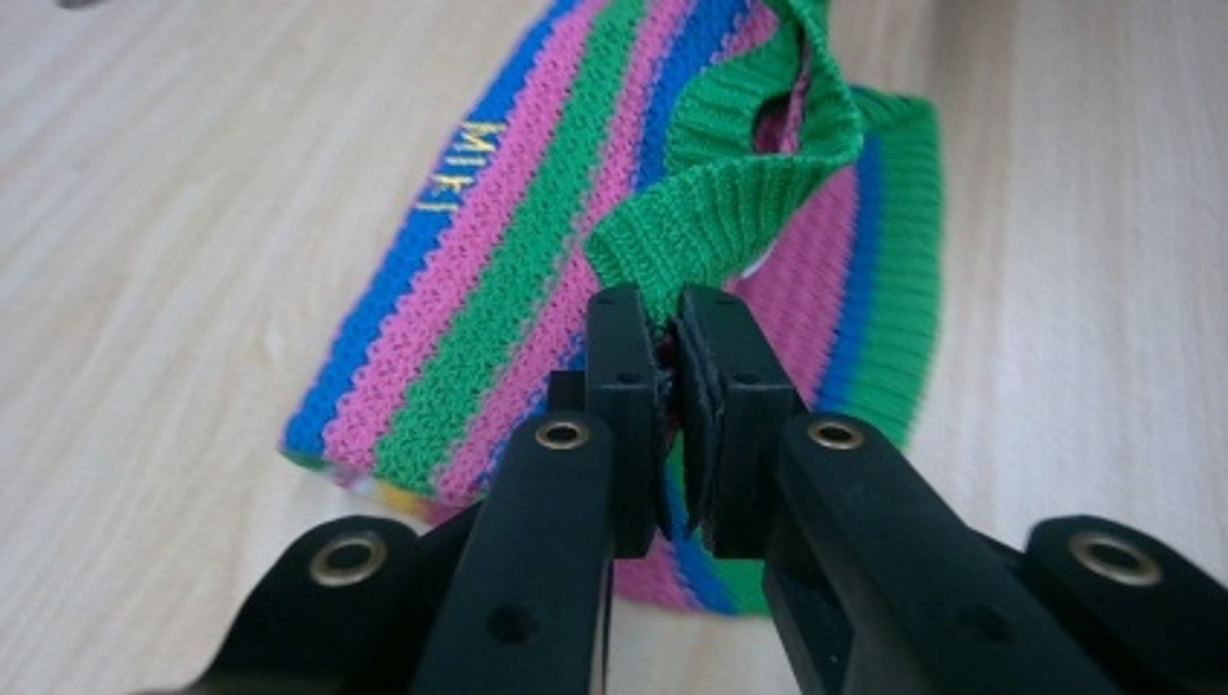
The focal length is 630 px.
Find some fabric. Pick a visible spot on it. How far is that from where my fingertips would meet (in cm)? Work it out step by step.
Where the fingertips would meet: at (670, 359), depth ≈ 11.2 cm
Fabric: at (670, 154), depth ≈ 15.5 cm
Forward = object depth - fingertip depth = 15.5 - 11.2 = 4.3 cm
Right of the fingertips ≈ 0.4 cm
Down from the fingertips ≈ -5.0 cm
Distance = sqrt(forward^2 + right^2 + down^2) = sqrt(4.3^2 + 0.4^2 + (-5.0)^2) = 6.6 cm
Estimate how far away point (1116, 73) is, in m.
0.190
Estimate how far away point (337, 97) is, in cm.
24.9
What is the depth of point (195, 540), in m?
0.165
